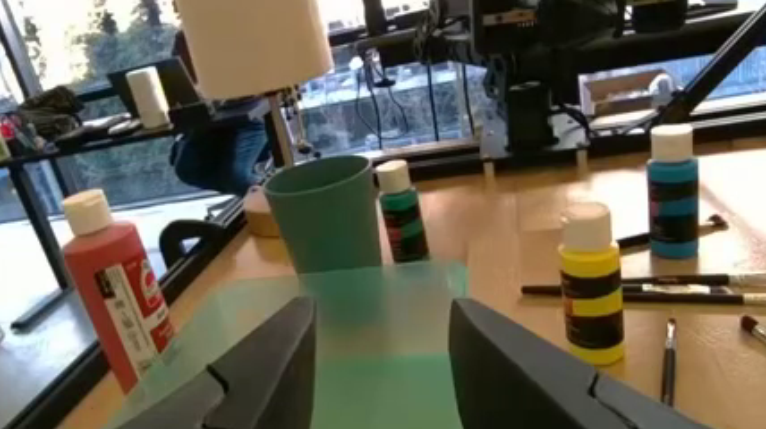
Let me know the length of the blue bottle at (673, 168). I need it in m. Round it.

0.10 m

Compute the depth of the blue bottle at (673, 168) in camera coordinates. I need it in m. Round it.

0.42 m

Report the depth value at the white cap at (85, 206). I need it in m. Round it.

0.37 m

